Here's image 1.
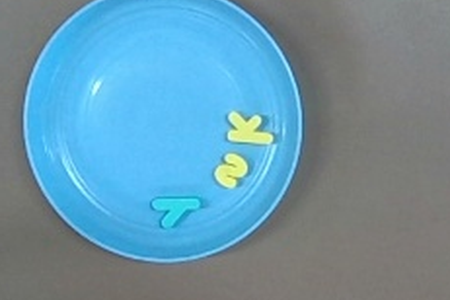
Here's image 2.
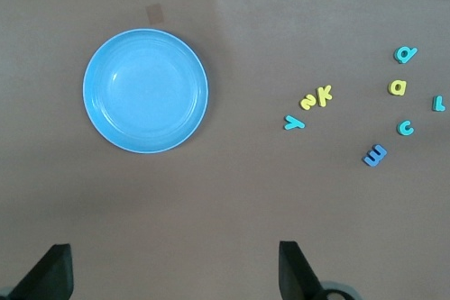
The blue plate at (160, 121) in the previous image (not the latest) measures 19.9cm across.
